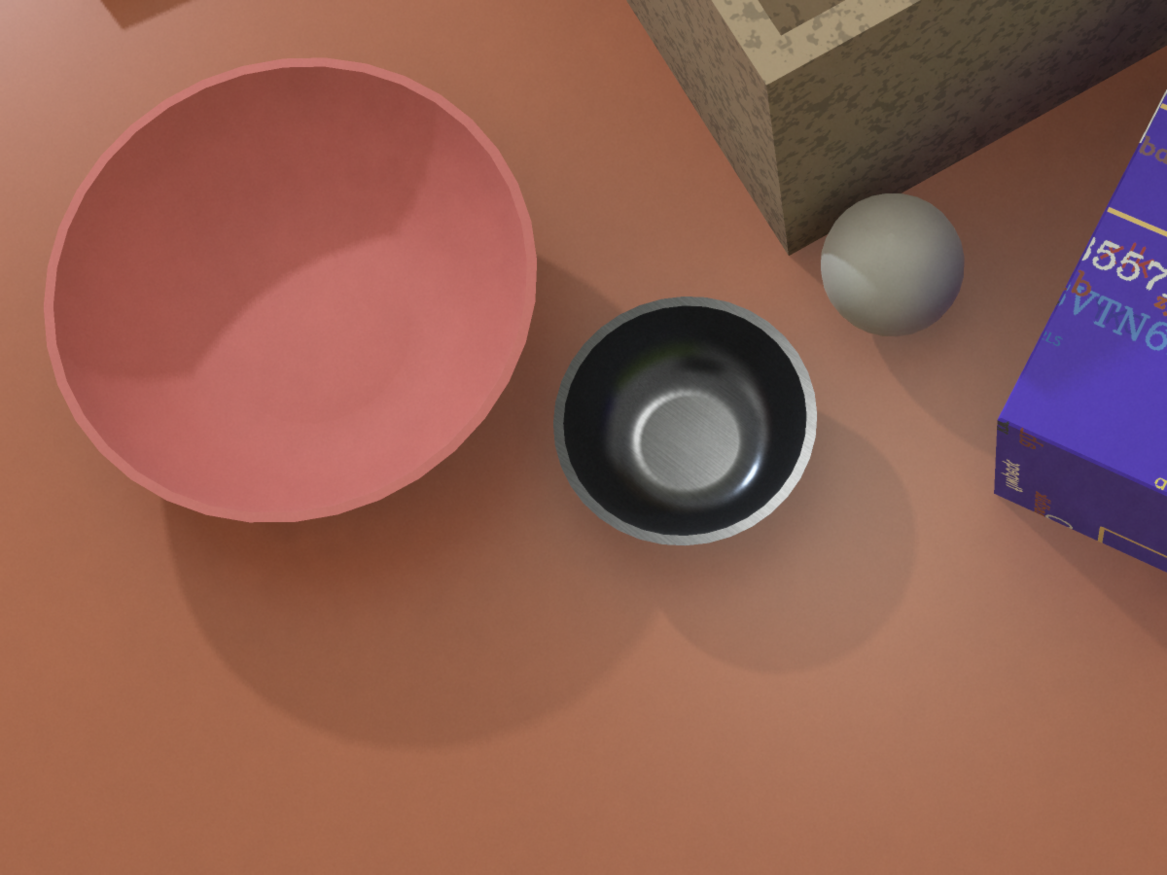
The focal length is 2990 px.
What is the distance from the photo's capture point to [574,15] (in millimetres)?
958

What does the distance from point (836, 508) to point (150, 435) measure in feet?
0.683

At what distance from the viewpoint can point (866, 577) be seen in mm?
886

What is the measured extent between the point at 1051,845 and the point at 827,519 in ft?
0.384

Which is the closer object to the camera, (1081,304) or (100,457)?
(1081,304)

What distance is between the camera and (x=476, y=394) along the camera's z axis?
893mm

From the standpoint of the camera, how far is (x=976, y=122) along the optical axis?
90.7 centimetres

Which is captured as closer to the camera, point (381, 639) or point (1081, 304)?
point (1081, 304)

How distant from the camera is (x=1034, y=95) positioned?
912mm

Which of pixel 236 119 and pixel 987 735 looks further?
pixel 236 119

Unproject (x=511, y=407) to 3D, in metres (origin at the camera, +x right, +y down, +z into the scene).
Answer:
(-0.022, -0.009, 0.917)

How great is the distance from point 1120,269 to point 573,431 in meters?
0.169

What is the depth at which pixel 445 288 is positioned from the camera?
925 millimetres

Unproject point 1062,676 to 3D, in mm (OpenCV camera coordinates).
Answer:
(139, 69, 869)

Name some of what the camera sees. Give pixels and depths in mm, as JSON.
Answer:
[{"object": "ball", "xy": [892, 264], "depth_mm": 873}]

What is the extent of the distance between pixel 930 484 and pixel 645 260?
114 millimetres

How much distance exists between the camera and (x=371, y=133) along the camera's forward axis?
3.043 ft

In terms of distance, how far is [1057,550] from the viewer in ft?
2.893
